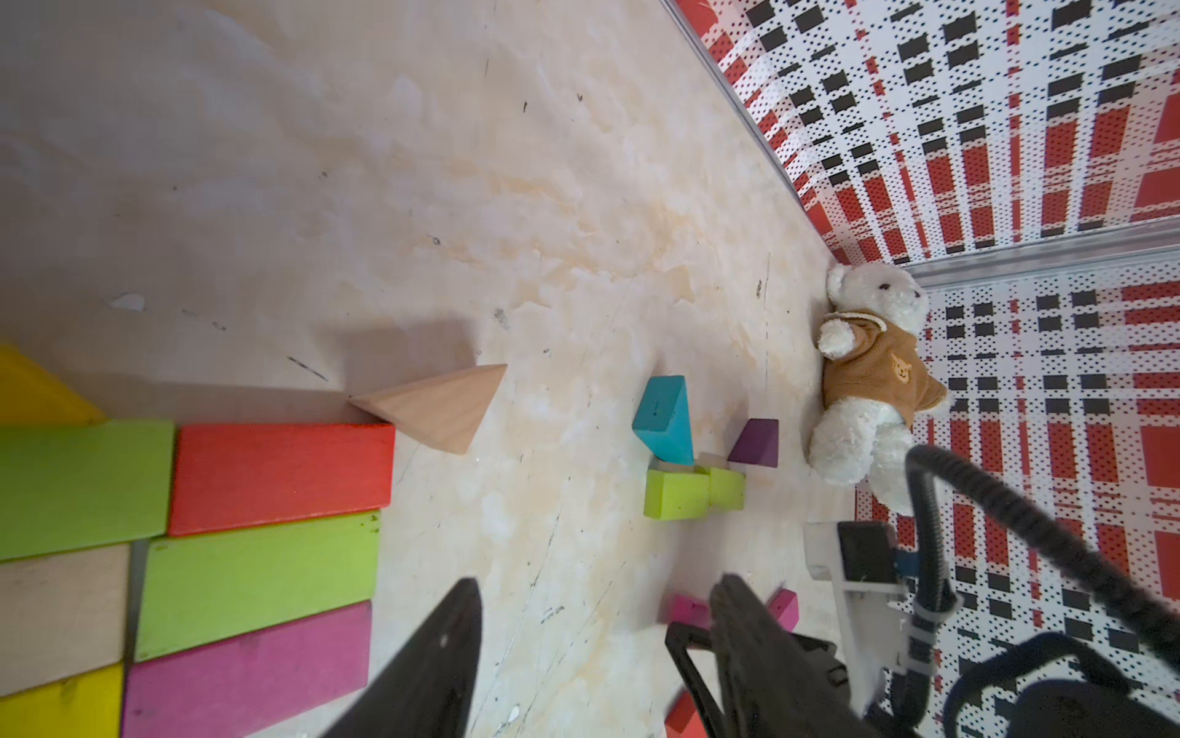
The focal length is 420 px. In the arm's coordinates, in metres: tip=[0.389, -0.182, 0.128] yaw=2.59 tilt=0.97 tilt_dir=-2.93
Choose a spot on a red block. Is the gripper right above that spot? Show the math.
Red block: pixel (280, 475)
Going straight down, the gripper lands at: (399, 522)
Offset right in the image ≈ -0.045 m
Offset up in the image ≈ 0.023 m
Image right, in the arm's axes = (cos(yaw), sin(yaw)) = (cos(2.59), sin(2.59)) = (-0.852, 0.524)
Image up, in the arm's axes = (-sin(yaw), cos(yaw)) = (-0.524, -0.852)
Move = offset right × image right + offset up × image up = -0.045 × (-0.852, 0.524) + 0.023 × (-0.524, -0.852) = (0.026, -0.043) m
Goal = tip + move = (0.389, -0.182) + (0.026, -0.043) = (0.415, -0.225) m
Distance to move = √(0.026² + (-0.043)²) = 0.050 m
Lined up (within 0.02 m)? 0.050 ≥ 0.02, so no
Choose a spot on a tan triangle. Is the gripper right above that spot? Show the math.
Tan triangle: pixel (441, 403)
Going straight down, the gripper lands at: (399, 522)
Offset right in the image ≈ 0.001 m
Offset up in the image ≈ 0.045 m
Image right, in the arm's axes = (cos(yaw), sin(yaw)) = (cos(2.59), sin(2.59)) = (-0.852, 0.524)
Image up, in the arm's axes = (-sin(yaw), cos(yaw)) = (-0.524, -0.852)
Move = offset right × image right + offset up × image up = 0.001 × (-0.852, 0.524) + 0.045 × (-0.524, -0.852) = (-0.024, -0.038) m
Goal = tip + move = (0.389, -0.182) + (-0.024, -0.038) = (0.365, -0.220) m
Distance to move = √((-0.024)² + (-0.038)²) = 0.045 m
Lined up (within 0.02 m)? 0.045 ≥ 0.02, so no
